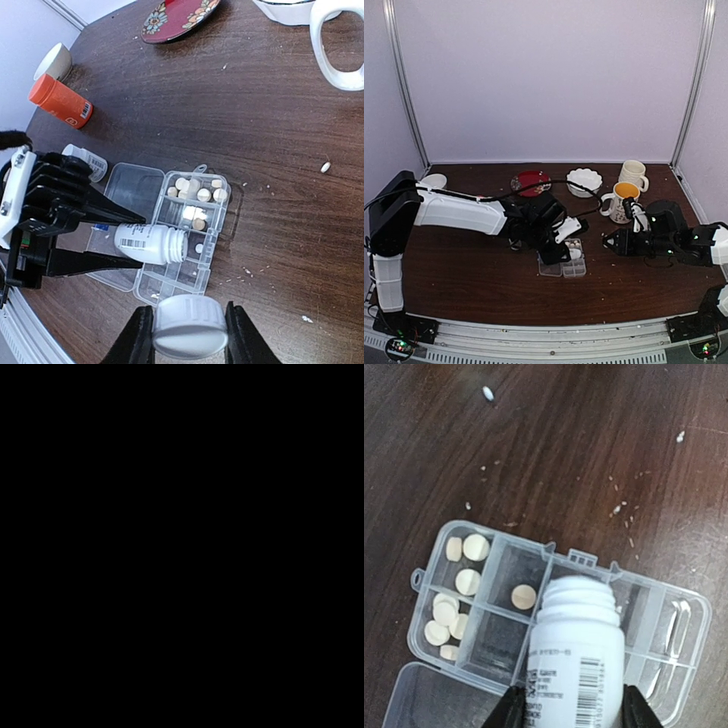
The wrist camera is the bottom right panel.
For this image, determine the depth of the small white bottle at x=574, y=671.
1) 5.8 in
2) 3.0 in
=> 2) 3.0 in
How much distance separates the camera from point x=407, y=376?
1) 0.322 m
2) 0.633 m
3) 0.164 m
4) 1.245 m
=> 3) 0.164 m
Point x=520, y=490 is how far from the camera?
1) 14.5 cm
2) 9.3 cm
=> 1) 14.5 cm
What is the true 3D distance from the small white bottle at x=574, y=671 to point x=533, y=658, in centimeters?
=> 1.5 cm.
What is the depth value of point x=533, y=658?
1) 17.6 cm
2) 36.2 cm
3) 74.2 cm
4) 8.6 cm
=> 4) 8.6 cm
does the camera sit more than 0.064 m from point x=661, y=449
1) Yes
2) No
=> 1) Yes
